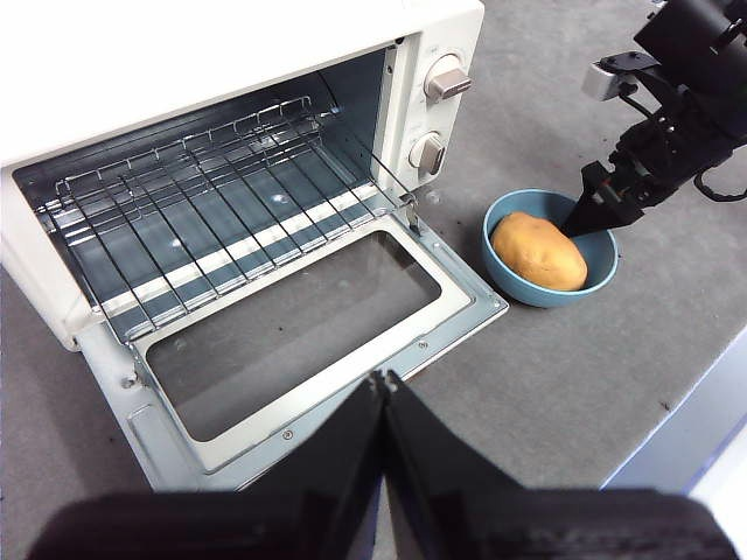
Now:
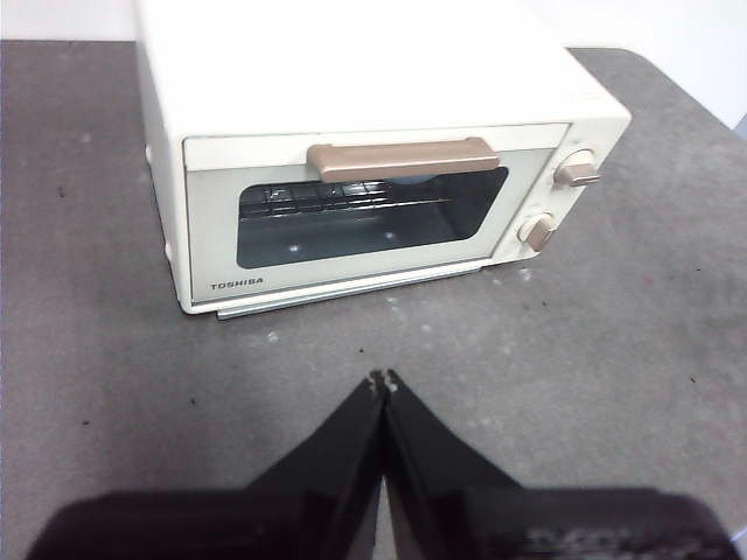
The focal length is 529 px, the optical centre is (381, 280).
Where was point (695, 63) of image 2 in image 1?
out of view
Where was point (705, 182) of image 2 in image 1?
[596, 46]
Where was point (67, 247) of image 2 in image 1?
out of view
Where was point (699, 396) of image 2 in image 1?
[627, 270]
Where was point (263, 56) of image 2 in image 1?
[43, 48]
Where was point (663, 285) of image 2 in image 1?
[573, 167]
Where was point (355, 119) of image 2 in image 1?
[167, 95]
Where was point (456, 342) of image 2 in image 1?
[378, 289]
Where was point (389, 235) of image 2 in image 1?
[277, 197]
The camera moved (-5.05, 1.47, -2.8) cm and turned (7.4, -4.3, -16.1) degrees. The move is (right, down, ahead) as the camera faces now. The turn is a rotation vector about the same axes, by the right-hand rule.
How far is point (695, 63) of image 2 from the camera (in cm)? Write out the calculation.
In image 1: out of view, so can't triangulate
Depth ≈ 118.6 cm
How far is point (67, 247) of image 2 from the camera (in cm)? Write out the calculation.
In image 1: out of view, so can't triangulate
Depth ≈ 47.4 cm
